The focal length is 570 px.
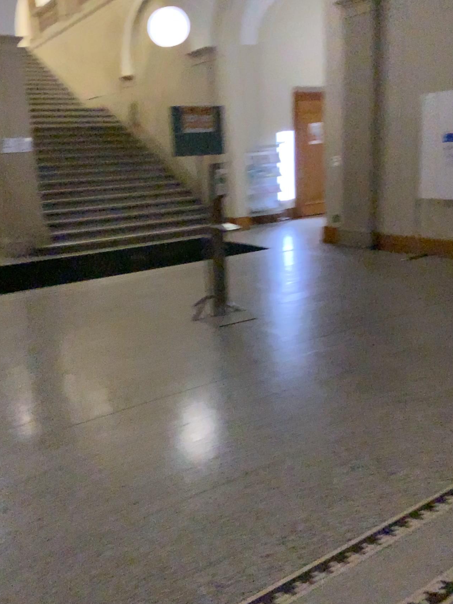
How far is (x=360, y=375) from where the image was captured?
362 centimetres

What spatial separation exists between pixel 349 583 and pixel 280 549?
0.28m

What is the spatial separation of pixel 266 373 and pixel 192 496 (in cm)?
143

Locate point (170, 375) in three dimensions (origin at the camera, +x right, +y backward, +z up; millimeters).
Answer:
(-373, -3788, -496)

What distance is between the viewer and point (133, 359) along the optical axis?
13.5ft

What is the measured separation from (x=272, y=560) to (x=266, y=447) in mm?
816

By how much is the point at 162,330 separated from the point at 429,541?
3087 millimetres

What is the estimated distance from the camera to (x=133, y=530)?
221cm

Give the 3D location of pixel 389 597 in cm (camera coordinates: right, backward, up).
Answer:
(51, -179, -93)

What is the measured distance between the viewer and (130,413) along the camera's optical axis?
3.25 meters

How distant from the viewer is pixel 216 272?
499 centimetres

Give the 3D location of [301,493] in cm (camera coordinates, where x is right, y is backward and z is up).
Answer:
(32, -240, -81)

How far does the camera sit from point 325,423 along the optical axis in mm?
3016

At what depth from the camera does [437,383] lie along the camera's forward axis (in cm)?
345

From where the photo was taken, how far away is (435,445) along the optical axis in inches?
107

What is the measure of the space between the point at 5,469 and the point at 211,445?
3.29ft

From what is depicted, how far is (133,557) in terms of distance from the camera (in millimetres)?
2059
